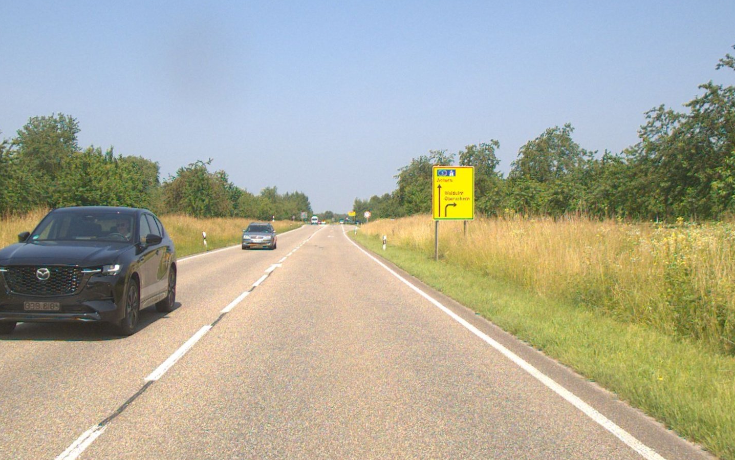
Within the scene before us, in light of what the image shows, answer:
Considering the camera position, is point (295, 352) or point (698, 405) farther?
point (295, 352)

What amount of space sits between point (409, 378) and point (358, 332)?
11.4 ft

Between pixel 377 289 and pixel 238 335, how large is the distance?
8437 millimetres

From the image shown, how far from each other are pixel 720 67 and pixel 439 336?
32.6m

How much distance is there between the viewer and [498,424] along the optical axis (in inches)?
259

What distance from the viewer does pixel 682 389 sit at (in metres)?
7.38

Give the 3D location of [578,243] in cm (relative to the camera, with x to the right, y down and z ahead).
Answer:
(506, 32, 2005)

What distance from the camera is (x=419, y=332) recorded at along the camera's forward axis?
11.9m

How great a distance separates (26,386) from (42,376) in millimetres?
507

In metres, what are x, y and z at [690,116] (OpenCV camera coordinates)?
(14.45, -4.84, 37.41)

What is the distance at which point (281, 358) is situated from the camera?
31.0 ft

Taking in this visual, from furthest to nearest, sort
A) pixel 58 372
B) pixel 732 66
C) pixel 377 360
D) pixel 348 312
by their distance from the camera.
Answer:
pixel 732 66 > pixel 348 312 > pixel 377 360 > pixel 58 372

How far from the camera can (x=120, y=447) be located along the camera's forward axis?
561 centimetres

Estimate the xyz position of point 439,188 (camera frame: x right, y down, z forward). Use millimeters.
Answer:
(2979, -1623, 34243)

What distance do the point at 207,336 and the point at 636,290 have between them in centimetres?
664

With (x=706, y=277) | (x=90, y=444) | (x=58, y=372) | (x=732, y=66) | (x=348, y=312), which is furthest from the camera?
(x=732, y=66)

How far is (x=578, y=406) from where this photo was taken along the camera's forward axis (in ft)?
23.8

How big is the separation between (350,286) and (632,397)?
43.8 feet

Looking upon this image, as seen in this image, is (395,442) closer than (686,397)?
Yes

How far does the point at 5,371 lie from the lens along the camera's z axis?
8.34 m

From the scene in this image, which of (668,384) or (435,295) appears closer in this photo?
(668,384)

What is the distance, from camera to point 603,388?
26.5ft

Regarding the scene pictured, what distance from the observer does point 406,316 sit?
13.9 meters
